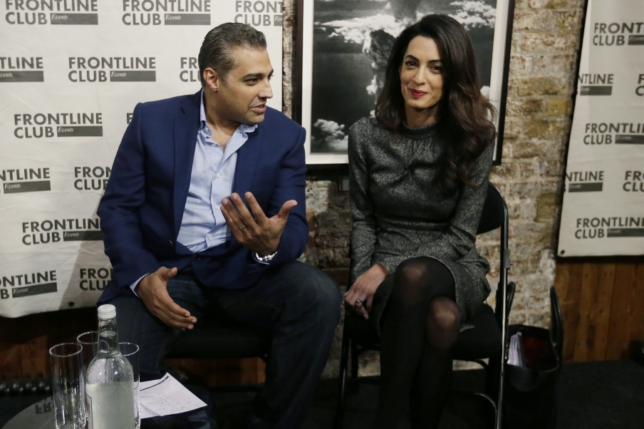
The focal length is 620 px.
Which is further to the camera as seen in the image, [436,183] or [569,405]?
[569,405]

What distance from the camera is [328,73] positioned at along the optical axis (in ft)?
8.93

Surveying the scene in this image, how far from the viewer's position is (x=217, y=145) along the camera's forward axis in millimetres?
2321

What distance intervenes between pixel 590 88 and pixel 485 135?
92cm

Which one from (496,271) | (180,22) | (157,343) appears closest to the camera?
(157,343)

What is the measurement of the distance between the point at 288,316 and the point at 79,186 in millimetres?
1140

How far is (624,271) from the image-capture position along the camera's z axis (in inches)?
126

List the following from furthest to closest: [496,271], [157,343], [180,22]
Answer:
1. [496,271]
2. [180,22]
3. [157,343]

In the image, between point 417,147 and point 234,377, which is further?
point 234,377

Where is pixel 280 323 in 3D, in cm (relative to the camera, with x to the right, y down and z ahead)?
(-15, 39, 218)

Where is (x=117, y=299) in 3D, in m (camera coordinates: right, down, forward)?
(-0.72, 0.30, 2.19)

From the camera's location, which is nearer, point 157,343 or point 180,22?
point 157,343

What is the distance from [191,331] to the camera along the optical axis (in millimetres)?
2198

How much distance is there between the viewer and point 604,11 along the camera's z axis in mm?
2830

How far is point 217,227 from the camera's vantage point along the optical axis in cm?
231

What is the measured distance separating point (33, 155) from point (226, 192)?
90cm

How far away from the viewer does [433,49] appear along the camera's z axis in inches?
90.9

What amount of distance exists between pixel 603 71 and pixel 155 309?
2.26 meters

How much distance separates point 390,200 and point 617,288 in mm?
1571

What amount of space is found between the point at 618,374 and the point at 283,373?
6.36 feet

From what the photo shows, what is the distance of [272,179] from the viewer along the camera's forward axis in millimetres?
2350

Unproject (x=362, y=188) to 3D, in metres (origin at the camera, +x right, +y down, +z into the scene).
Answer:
(0.16, -0.10, 2.49)

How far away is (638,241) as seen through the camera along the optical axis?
311 cm
